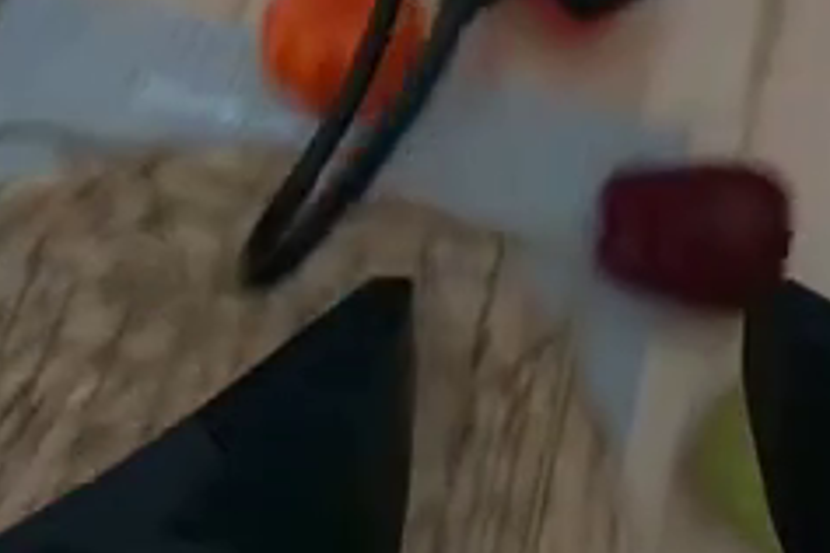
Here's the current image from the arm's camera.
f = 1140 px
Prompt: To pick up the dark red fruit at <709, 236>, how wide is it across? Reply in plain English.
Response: Best guess: 80 mm.

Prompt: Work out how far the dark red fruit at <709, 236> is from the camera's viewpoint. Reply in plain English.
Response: About 470 mm.

